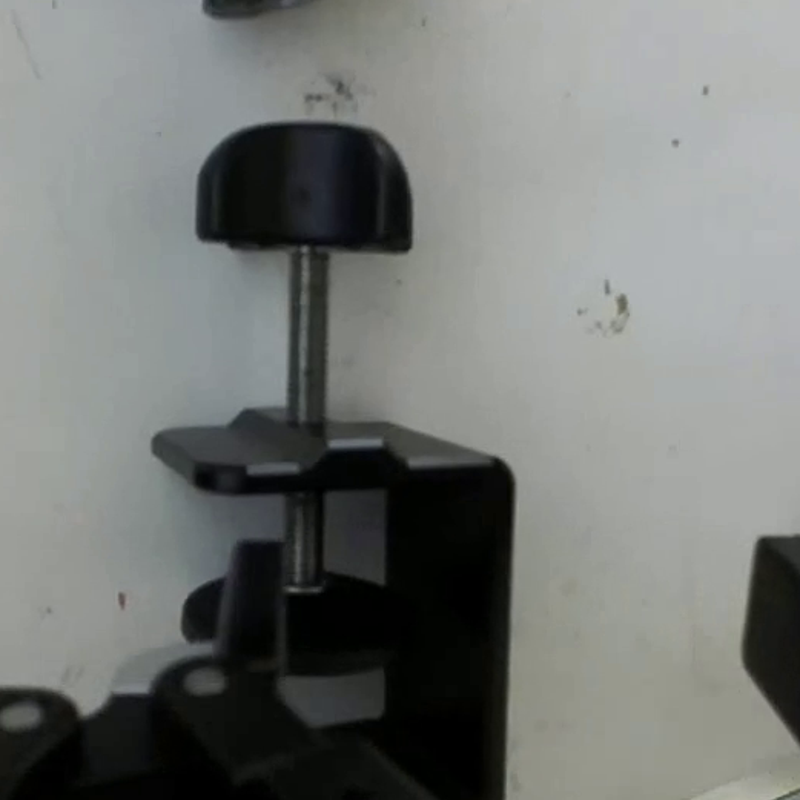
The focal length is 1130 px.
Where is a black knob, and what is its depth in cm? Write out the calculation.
Position in the image: (306, 188)
Opposite edges: (200, 183), (409, 188)
Span in the image = sqrt((409 - 200)^2 + (188 - 183)^2) = 209 px
Actual span: about 3.6 cm
Depth = focal length * actual span / span in the image = 1130 * 3.6 / 209 = 19.5 cm
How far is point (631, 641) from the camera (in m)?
0.26
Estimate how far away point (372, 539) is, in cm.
22.6
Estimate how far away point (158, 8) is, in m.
0.20
